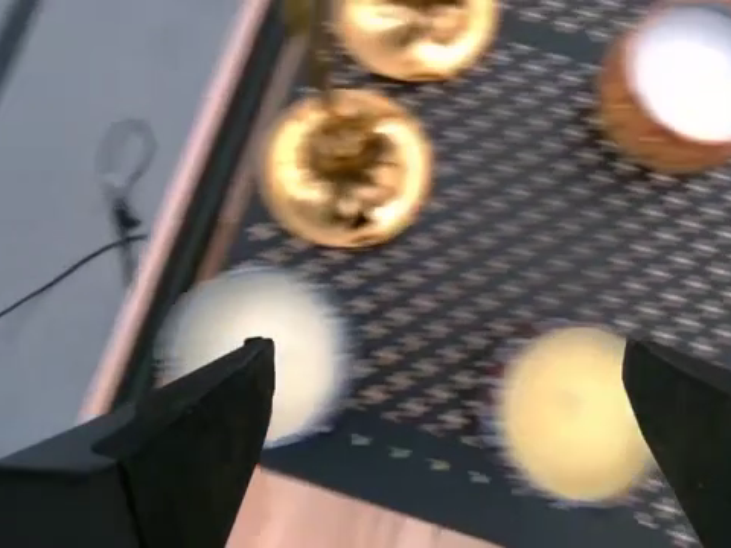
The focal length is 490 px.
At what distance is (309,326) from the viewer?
16.3 centimetres

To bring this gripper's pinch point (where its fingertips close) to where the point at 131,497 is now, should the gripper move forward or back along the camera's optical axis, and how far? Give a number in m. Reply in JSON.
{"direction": "back", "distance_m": 0.046}

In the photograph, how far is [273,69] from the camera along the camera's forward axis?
35.6 centimetres

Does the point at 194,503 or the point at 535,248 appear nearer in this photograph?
the point at 194,503

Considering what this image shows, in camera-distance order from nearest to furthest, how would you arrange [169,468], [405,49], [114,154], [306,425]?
[169,468], [306,425], [405,49], [114,154]

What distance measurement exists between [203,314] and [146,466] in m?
0.109

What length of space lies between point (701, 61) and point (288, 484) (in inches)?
12.26

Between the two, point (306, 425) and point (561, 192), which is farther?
point (561, 192)

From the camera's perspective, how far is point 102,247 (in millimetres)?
1252

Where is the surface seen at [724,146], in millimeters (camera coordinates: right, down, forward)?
(126, -45, 162)

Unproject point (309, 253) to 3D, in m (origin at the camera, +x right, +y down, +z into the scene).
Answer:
(-0.022, -0.008, 0.203)

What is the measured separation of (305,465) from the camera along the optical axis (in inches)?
7.53

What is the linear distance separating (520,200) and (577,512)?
0.409ft

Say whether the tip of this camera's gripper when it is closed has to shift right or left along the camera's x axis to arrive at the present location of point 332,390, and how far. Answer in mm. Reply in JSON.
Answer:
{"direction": "left", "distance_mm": 30}

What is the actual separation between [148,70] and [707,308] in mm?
1428

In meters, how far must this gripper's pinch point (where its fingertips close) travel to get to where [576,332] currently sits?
0.071

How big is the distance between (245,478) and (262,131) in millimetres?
296

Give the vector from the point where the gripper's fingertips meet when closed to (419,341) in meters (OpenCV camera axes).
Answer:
(0.002, 0.007, 0.087)

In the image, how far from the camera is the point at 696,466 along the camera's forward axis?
79 millimetres

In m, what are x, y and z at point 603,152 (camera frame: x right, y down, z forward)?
(0.101, -0.051, 0.199)

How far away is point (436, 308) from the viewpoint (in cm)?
19.7

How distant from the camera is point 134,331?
327 mm

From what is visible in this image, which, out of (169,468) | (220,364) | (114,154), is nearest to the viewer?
(169,468)

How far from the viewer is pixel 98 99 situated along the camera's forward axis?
1.314m

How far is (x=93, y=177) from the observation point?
1282 millimetres

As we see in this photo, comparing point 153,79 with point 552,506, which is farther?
point 153,79

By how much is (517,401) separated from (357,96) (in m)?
0.134
